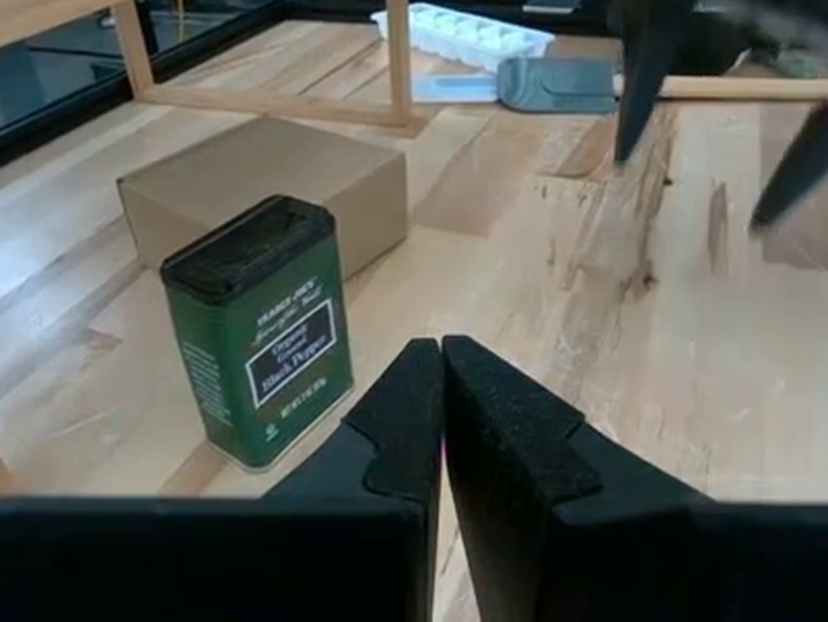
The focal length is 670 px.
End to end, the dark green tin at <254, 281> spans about 9.1 cm.
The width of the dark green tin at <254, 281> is 6.4 cm.
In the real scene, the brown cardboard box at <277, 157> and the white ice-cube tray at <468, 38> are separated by 35.0 cm, point to point.
